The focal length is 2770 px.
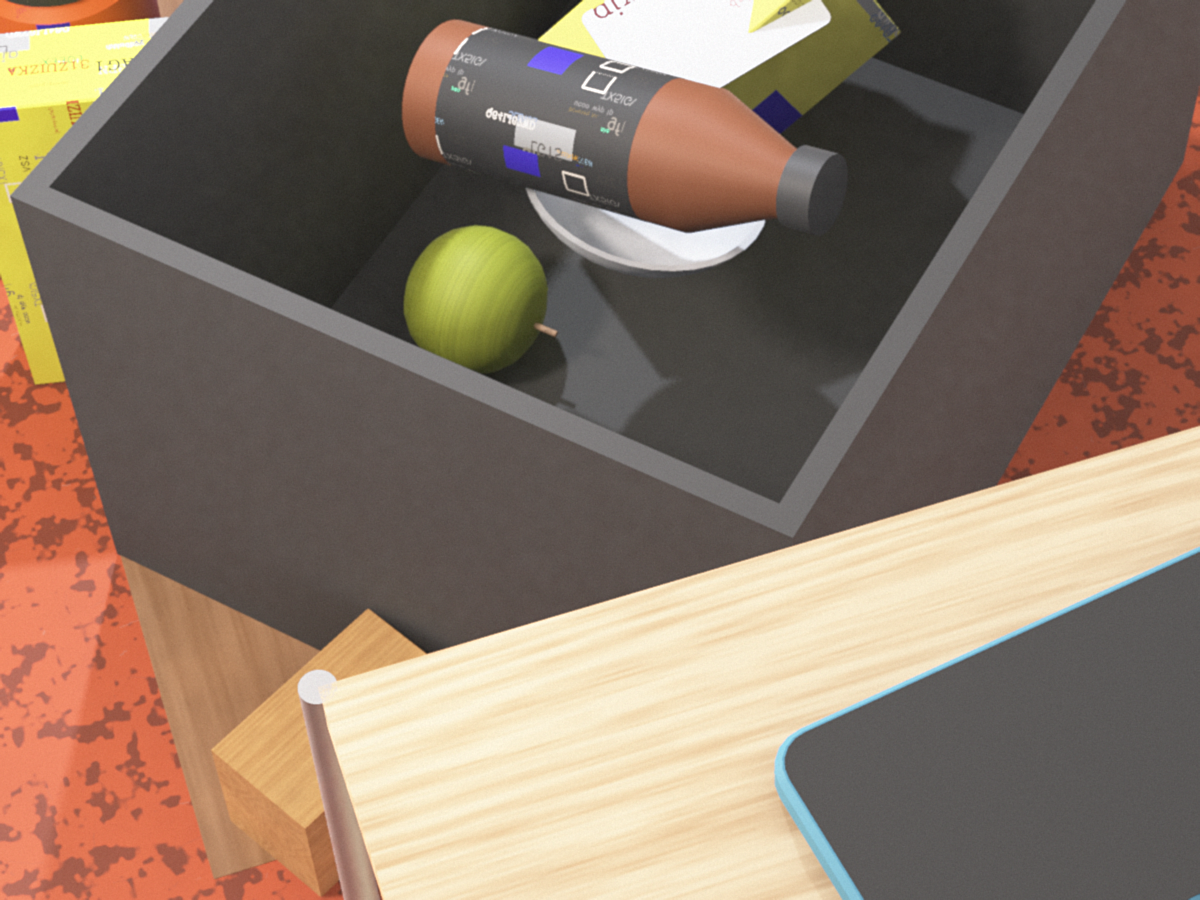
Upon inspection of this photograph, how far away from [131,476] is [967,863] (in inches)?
22.25

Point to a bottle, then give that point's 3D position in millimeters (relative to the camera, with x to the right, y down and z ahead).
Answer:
(610, 135), at (4, -114, 1001)

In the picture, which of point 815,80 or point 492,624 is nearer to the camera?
point 492,624

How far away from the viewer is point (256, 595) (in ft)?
3.567

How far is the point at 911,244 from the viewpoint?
120.8 centimetres

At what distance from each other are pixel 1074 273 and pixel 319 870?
1.245ft

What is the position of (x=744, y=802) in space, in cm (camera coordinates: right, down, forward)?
(3.1, 7.4, 58.5)

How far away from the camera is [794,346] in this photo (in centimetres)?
117.6

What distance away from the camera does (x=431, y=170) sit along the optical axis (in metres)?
1.234

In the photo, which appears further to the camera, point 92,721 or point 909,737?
point 92,721

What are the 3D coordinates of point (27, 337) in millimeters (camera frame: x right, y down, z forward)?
(-238, -47, 1152)

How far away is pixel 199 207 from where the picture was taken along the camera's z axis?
105.3cm

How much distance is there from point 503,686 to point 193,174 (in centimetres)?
48.0

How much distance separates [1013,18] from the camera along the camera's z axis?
1210 mm

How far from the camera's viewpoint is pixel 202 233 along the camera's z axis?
1063 millimetres

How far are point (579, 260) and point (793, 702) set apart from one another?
62.6 cm

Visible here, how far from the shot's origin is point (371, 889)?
0.677 metres

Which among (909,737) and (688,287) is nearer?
(909,737)
